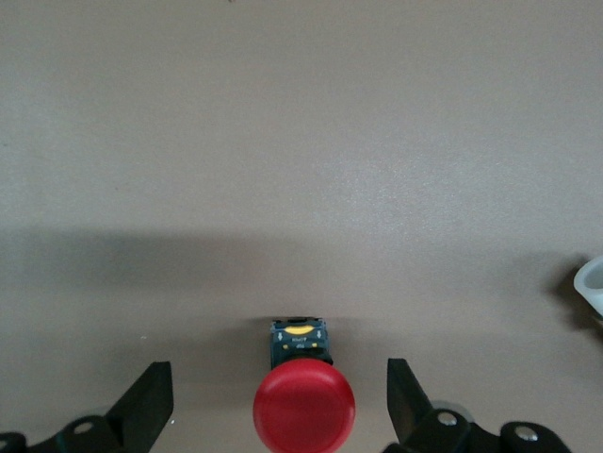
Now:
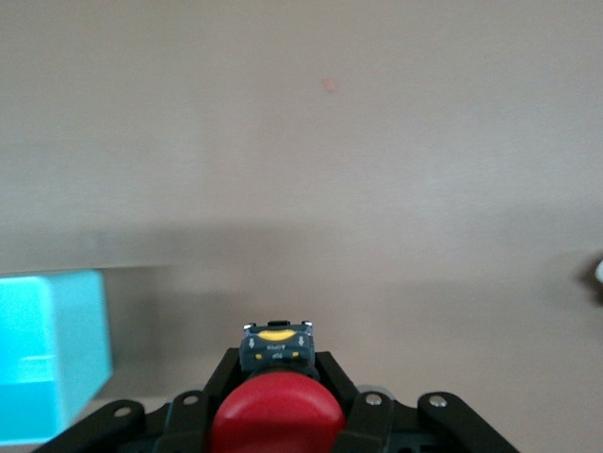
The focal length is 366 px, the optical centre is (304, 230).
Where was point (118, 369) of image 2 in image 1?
out of view
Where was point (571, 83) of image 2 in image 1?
[549, 29]
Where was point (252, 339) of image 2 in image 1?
moved
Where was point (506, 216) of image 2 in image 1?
[458, 197]
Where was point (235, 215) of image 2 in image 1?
[76, 164]
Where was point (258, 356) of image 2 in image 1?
moved
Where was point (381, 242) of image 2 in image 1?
[284, 219]
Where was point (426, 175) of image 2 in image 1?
[353, 131]
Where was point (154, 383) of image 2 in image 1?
out of view
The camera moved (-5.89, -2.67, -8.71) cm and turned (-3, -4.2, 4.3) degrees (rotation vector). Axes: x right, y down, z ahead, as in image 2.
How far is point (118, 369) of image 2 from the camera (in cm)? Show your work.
Same point in image 1: out of view, so can't triangulate
Depth ~ 30.4 cm
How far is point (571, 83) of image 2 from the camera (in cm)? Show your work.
Same point in image 1: (549, 29)
Lens distortion: small
With the camera's turn undone = (549, 29) rotated by (3, 4.2, -4.3) degrees = (581, -29)
Shift in y = -29 - 83 = -112 px
Pixels from centre = -29 - 230 = -259 px
Depth = (focal length * move down - pixels from centre * move ahead) / shift = (366 * (-2.67) - (-259) * (-8.71)) / (-112) = (-977.22 - 2255.89) / (-112) = -3233.11 / (-112) = 28.9 cm
